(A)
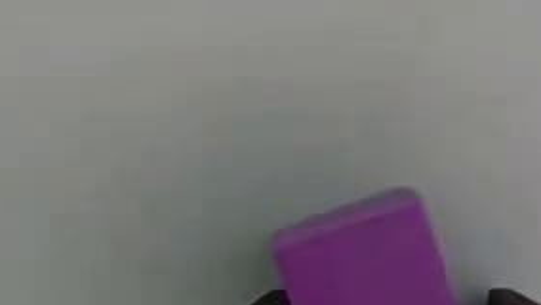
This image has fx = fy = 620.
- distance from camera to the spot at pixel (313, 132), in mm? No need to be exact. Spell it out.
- ninety-four millimetres
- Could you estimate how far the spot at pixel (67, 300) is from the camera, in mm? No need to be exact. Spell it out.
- ninety-six millimetres
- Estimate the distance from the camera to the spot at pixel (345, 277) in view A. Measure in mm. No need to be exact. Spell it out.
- eighty-eight millimetres
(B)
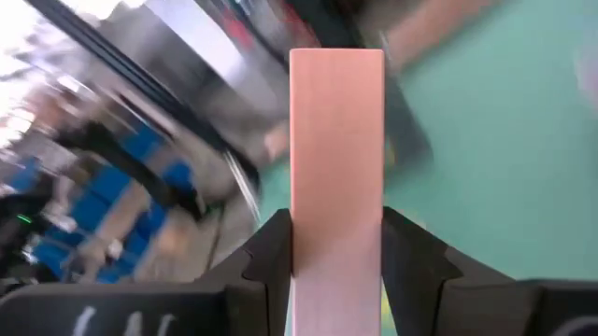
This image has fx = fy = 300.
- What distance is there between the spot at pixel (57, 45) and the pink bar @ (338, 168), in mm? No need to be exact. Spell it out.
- three thousand nine hundred thirty-seven millimetres
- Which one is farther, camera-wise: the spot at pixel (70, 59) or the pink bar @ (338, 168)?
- the spot at pixel (70, 59)
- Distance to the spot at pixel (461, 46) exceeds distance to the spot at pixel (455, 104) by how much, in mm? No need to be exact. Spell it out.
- eighty millimetres
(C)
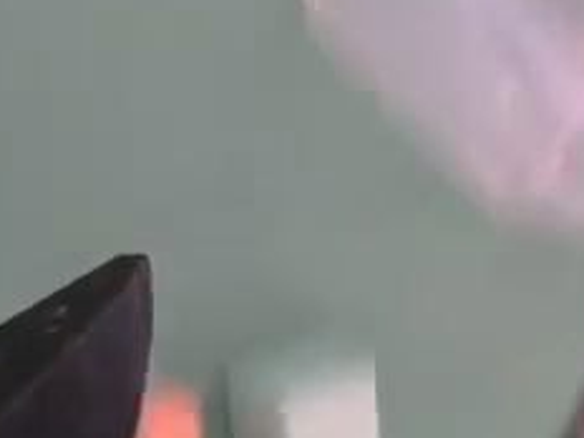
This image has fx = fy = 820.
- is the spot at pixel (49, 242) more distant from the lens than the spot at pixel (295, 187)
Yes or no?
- no
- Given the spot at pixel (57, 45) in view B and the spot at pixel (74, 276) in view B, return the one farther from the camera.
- the spot at pixel (57, 45) in view B
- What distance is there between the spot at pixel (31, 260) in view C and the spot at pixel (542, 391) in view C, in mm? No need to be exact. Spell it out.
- one hundred ninety-two millimetres
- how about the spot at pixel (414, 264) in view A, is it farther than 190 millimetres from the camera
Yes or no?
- no
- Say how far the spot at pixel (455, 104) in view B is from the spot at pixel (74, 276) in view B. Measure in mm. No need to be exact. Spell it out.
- three thousand one hundred fifty-two millimetres
